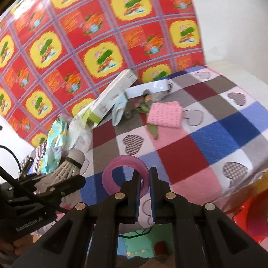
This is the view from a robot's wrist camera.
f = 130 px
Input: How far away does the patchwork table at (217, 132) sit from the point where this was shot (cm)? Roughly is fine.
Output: I'd estimate 21 cm.
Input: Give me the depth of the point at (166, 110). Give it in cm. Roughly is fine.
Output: I'd say 26 cm.
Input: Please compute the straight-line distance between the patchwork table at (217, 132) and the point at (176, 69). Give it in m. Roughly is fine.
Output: Approximately 0.31 m.
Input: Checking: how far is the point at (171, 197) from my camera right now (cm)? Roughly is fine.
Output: About 7 cm.
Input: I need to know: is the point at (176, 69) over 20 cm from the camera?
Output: Yes.
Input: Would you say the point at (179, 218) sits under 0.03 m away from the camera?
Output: No.
